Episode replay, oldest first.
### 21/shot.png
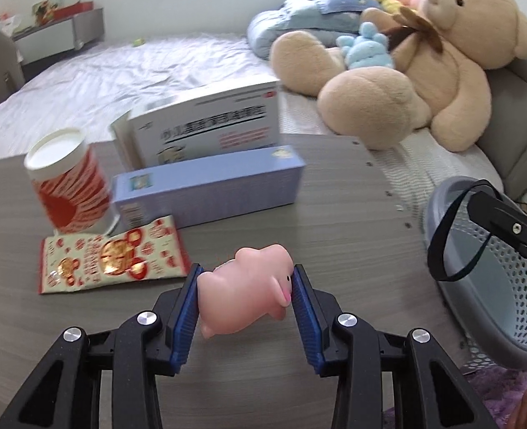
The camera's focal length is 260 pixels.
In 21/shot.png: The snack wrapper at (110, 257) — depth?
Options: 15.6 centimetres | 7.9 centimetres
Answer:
15.6 centimetres
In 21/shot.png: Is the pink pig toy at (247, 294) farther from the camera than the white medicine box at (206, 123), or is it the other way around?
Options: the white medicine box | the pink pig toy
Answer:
the white medicine box
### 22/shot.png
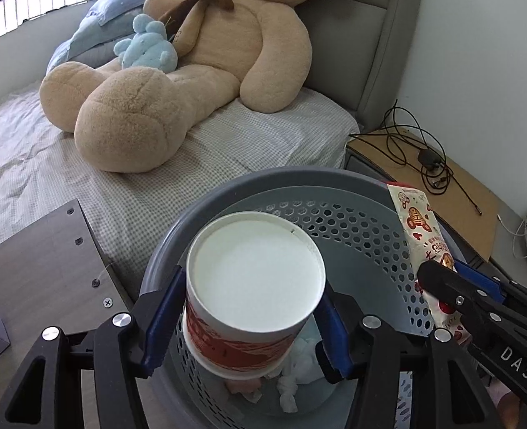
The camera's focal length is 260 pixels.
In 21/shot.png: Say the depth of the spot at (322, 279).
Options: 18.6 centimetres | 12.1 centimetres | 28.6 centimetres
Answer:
18.6 centimetres
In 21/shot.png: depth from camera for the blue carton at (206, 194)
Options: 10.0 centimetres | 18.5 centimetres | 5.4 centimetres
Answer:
18.5 centimetres
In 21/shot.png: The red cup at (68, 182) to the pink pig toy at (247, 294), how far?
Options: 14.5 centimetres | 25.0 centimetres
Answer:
14.5 centimetres
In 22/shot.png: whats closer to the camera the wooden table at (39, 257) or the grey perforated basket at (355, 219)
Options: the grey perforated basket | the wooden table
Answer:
the wooden table
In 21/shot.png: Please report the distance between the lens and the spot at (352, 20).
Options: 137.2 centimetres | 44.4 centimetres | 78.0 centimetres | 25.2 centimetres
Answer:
78.0 centimetres
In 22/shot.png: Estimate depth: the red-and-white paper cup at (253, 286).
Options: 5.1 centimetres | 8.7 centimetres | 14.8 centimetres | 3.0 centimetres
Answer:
8.7 centimetres
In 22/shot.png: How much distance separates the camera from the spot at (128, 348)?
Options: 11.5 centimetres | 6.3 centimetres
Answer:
6.3 centimetres
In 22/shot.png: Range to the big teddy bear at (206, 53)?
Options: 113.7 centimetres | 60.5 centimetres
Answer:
60.5 centimetres
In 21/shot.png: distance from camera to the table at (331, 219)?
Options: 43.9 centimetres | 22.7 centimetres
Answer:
22.7 centimetres
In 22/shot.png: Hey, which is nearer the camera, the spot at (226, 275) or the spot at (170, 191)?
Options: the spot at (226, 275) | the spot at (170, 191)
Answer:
the spot at (226, 275)
